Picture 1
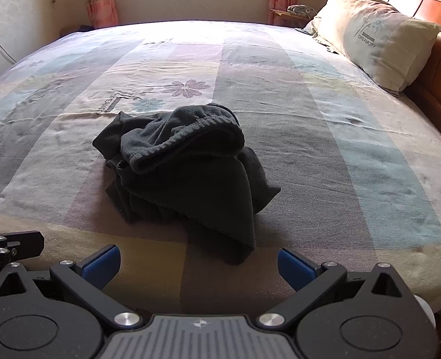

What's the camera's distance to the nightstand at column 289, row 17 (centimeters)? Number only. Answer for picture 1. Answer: 157.2
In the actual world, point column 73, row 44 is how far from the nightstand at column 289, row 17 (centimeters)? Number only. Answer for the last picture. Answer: 154.1
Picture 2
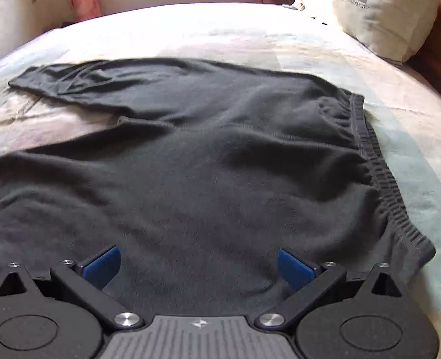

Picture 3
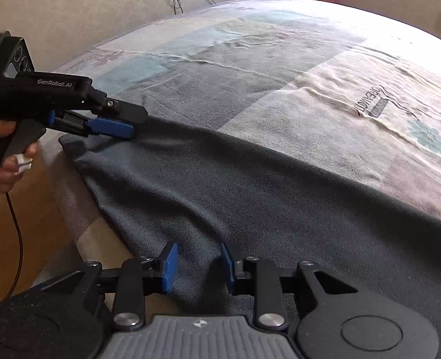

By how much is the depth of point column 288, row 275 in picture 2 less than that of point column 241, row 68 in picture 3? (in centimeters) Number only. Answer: 25.7
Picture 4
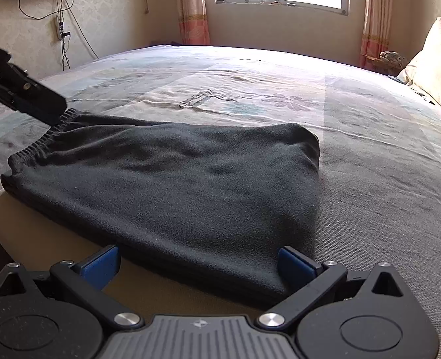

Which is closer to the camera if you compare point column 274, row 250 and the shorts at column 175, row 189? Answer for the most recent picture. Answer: point column 274, row 250
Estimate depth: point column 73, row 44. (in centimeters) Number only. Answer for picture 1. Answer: 101.9
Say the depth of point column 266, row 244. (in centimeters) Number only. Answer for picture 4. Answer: 15.0
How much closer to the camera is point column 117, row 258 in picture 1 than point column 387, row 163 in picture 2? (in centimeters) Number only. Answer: 10.5
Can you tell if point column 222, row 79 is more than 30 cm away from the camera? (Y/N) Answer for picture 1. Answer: Y
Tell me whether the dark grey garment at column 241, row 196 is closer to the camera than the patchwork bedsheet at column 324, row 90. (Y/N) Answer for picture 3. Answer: Y
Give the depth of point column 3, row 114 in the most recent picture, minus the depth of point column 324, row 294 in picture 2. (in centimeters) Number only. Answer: 42.7
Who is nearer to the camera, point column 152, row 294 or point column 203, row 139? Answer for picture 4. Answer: point column 152, row 294
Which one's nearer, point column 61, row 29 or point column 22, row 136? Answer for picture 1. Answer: point column 22, row 136
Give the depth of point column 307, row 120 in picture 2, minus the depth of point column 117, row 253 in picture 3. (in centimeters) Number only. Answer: 8.0
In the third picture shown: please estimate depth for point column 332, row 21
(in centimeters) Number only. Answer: 61.3
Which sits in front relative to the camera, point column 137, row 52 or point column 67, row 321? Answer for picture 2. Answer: point column 67, row 321
